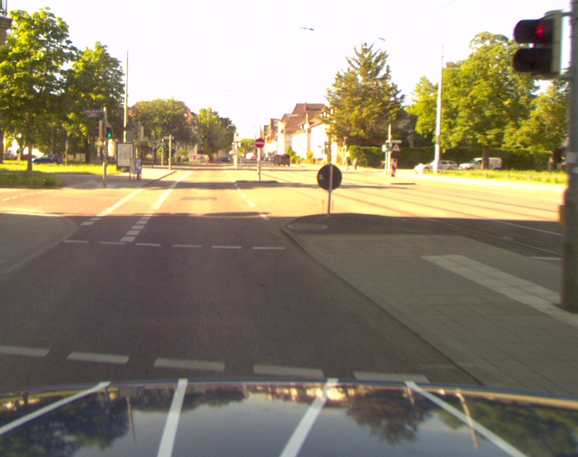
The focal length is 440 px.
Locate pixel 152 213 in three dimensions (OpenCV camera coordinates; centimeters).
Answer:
(-399, -38, 1227)

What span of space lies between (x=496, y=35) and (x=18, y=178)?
1709 inches

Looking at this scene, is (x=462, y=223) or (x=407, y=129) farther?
(x=407, y=129)

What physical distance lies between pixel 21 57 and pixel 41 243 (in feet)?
61.3

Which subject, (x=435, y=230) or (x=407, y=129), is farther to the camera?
(x=407, y=129)

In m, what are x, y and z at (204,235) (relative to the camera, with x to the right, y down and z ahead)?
(-1.83, 0.15, 9.18)

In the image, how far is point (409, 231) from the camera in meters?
9.83

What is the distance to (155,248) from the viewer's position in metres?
7.96

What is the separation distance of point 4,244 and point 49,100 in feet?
51.6

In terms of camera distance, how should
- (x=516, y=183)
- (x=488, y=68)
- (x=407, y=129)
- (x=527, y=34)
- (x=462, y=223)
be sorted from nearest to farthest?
(x=527, y=34) < (x=462, y=223) < (x=516, y=183) < (x=488, y=68) < (x=407, y=129)

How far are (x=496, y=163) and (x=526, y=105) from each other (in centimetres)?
1685

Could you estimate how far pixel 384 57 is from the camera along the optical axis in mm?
62553

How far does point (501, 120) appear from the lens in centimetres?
4748

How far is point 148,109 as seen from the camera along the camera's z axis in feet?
192

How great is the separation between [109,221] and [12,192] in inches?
374

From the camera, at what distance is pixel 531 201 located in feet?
62.4

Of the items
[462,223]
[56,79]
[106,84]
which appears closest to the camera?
[462,223]

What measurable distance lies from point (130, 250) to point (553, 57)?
636 cm

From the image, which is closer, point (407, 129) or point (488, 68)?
point (488, 68)

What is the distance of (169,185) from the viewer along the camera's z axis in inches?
887

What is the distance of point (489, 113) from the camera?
4228cm

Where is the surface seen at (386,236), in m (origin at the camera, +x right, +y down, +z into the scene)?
(1.69, 0.08, 9.16)

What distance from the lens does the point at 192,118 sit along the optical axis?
72.0m
